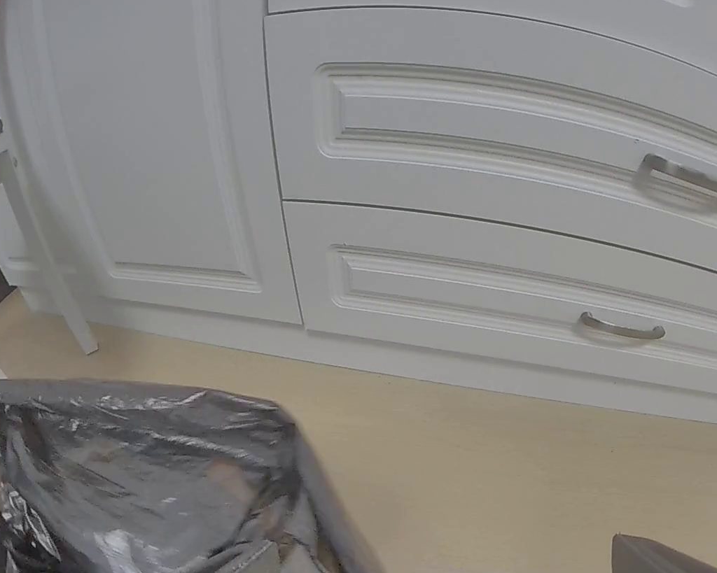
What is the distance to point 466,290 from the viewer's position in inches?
15.49

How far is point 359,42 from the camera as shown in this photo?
0.293 metres

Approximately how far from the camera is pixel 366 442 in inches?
17.18

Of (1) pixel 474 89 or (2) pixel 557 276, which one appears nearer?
(1) pixel 474 89

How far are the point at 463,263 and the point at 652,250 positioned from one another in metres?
0.199

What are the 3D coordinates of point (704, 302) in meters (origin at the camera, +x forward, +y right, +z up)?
(0.292, 0.381, 0.001)

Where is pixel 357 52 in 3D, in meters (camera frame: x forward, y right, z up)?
(0.298, -0.008, 0.202)

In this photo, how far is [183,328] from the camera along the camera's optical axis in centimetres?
60.3

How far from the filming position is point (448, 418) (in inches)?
17.84

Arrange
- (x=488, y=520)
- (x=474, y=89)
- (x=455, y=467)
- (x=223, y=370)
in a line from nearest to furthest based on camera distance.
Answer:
(x=474, y=89) → (x=488, y=520) → (x=455, y=467) → (x=223, y=370)

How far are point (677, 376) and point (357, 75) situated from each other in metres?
0.513

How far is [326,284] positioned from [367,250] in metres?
0.073

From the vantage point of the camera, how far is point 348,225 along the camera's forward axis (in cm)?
39.7

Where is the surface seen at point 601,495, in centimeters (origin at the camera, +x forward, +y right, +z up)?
(32.9, 29.3, -25.0)

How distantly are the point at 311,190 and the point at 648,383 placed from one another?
0.495 metres

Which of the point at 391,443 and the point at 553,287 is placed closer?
the point at 553,287

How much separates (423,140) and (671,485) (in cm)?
52.4

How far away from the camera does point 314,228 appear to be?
41.0cm

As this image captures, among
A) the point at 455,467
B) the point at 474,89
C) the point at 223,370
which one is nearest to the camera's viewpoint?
the point at 474,89

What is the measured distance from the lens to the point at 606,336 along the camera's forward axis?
0.364m

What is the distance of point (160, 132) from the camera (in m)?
0.397

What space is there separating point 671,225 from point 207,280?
56.4 centimetres

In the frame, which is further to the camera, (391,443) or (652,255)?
(391,443)
